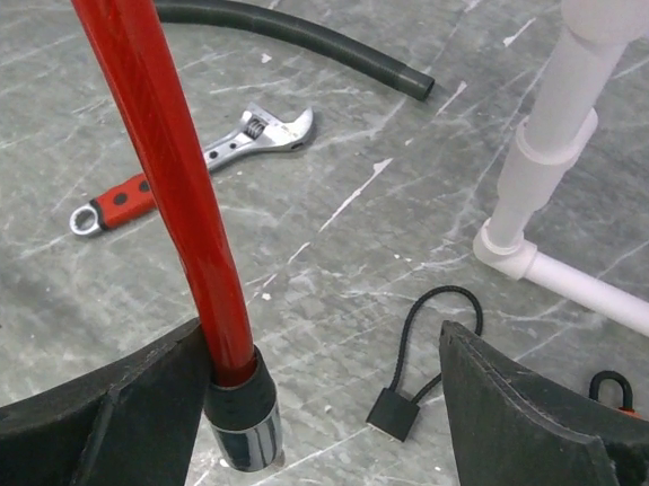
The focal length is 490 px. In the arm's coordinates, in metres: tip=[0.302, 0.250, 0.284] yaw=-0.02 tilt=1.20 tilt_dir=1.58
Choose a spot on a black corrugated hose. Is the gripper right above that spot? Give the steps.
Black corrugated hose: at (304, 38)
Where the gripper would land: (367, 397)
Error right in the image ≈ -0.057 m
Error up in the image ≈ 0.357 m
Image right, in the arm's axes = (cos(yaw), sin(yaw)) = (cos(-0.02), sin(-0.02)) = (1.000, -0.020)
Image up, in the arm's axes = (-sin(yaw), cos(yaw)) = (0.020, 1.000)
Move = error right · image right + error up · image up = -0.057 · (1.000, -0.020) + 0.357 · (0.020, 1.000) = (-0.050, 0.358) m
New position = tip + move = (0.302, 0.250) + (-0.050, 0.358) = (0.252, 0.608) m
Length of the move = √((-0.050)² + 0.358²) = 0.361 m
Lined up (within 0.02 m)? 0.361 ≥ 0.02, so no
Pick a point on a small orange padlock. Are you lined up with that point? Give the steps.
Small orange padlock: at (605, 374)
Where the gripper would land: (367, 397)
Error right in the image ≈ 0.192 m
Error up in the image ≈ 0.014 m
Image right, in the arm's axes = (cos(yaw), sin(yaw)) = (cos(-0.02), sin(-0.02)) = (1.000, -0.020)
Image up, in the arm's axes = (-sin(yaw), cos(yaw)) = (0.020, 1.000)
Move = error right · image right + error up · image up = 0.192 · (1.000, -0.020) + 0.014 · (0.020, 1.000) = (0.192, 0.010) m
New position = tip + move = (0.302, 0.250) + (0.192, 0.010) = (0.494, 0.260) m
Length of the move = √(0.192² + 0.010²) = 0.192 m
Lined up (within 0.02 m)? 0.192 ≥ 0.02, so no
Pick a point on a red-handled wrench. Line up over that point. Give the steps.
Red-handled wrench: at (263, 134)
Where the gripper would land: (367, 397)
Error right in the image ≈ -0.095 m
Error up in the image ≈ 0.245 m
Image right, in the arm's axes = (cos(yaw), sin(yaw)) = (cos(-0.02), sin(-0.02)) = (1.000, -0.020)
Image up, in the arm's axes = (-sin(yaw), cos(yaw)) = (0.020, 1.000)
Move = error right · image right + error up · image up = -0.095 · (1.000, -0.020) + 0.245 · (0.020, 1.000) = (-0.090, 0.247) m
New position = tip + move = (0.302, 0.250) + (-0.090, 0.247) = (0.212, 0.497) m
Length of the move = √((-0.090)² + 0.247²) = 0.263 m
Lined up before moving (within 0.02 m)? 0.263 ≥ 0.02, so no
